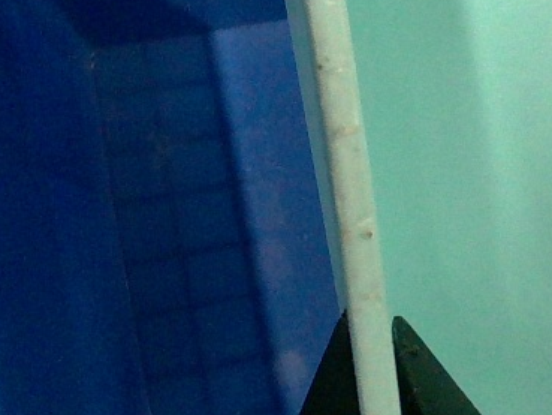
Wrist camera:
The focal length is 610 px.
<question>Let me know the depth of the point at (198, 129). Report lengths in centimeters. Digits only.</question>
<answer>34.6</answer>
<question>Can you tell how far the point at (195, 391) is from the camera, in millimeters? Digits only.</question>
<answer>330</answer>
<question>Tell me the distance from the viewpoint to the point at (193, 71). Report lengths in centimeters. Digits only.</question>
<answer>34.9</answer>
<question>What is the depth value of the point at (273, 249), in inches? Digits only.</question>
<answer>13.3</answer>
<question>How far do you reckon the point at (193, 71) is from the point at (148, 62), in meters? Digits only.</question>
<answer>0.026</answer>
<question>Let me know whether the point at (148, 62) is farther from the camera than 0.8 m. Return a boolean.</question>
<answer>false</answer>
